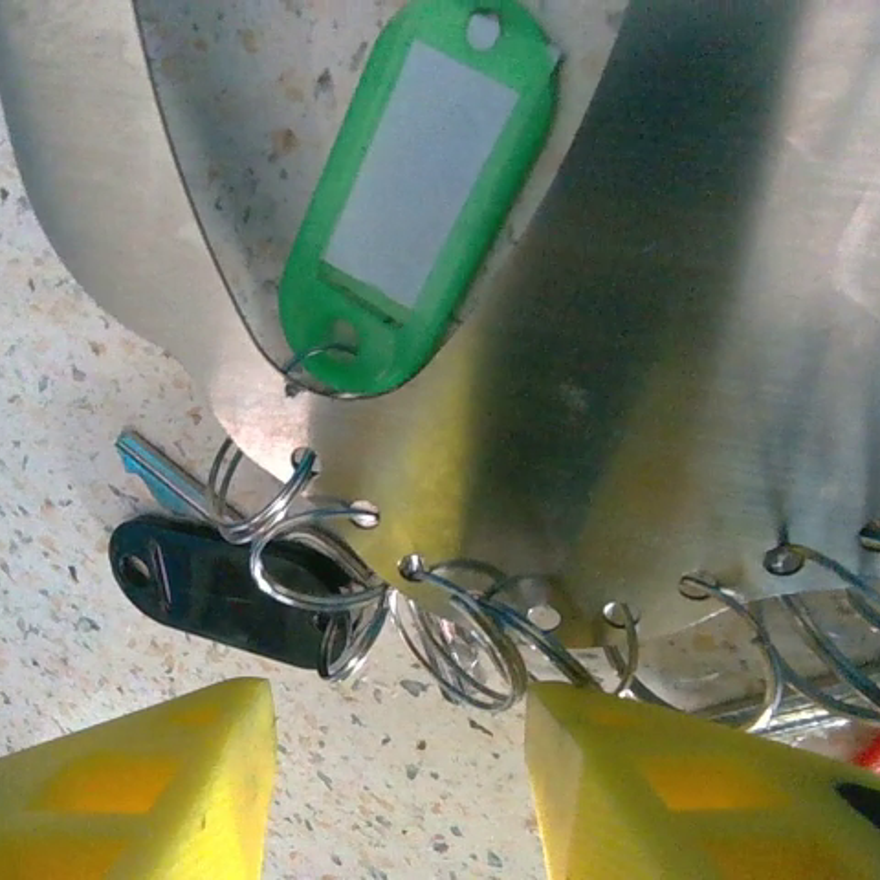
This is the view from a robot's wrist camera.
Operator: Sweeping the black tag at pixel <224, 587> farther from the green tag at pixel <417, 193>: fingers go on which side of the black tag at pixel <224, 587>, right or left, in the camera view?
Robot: Right.
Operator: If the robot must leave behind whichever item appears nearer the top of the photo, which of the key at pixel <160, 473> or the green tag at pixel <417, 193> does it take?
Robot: The key.
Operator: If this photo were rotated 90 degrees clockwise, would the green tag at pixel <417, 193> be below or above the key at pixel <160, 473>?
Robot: Below.
